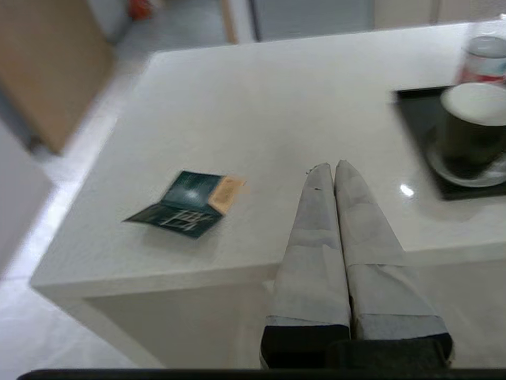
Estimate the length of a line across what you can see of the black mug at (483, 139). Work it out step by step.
Physical size ≈ 11.1 cm
Endpoints: (480, 173), (490, 83)
Apparent size = √((490 - 480)² + (173 - 83)²) = 91 px
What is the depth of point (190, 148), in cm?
54.1
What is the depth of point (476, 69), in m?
0.449
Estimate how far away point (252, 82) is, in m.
0.674
